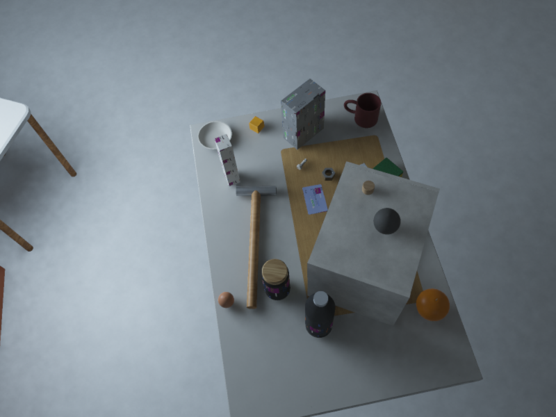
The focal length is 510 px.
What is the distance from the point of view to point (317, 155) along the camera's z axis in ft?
4.795

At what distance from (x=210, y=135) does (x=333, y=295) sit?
622mm

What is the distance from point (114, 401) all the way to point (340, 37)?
1974 millimetres

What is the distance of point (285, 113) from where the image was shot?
1372 millimetres

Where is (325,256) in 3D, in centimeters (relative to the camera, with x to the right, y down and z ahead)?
(10.1, 10.2, 107.9)

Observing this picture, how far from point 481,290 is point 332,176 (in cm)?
93.0

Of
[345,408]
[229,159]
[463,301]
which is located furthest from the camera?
[463,301]

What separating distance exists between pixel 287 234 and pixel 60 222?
1274mm

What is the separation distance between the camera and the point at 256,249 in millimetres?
1311

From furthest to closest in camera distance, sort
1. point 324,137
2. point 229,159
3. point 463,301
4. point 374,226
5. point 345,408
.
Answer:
point 463,301, point 324,137, point 229,159, point 345,408, point 374,226

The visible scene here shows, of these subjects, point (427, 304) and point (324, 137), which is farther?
point (324, 137)

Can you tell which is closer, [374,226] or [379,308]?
[374,226]

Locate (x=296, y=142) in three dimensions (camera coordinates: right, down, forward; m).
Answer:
(0.052, -0.186, 1.444)

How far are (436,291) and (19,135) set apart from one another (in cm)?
208.7

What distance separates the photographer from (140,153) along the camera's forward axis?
7.657 feet

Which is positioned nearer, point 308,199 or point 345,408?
point 345,408

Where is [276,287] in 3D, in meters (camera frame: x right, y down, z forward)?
(-0.004, 0.182, 1.175)

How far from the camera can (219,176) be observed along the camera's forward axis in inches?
56.91

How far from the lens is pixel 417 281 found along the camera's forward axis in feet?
4.178

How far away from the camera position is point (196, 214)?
2.172 metres

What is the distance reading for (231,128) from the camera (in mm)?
1522

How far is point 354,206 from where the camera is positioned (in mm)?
1131

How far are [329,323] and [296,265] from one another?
22.2cm
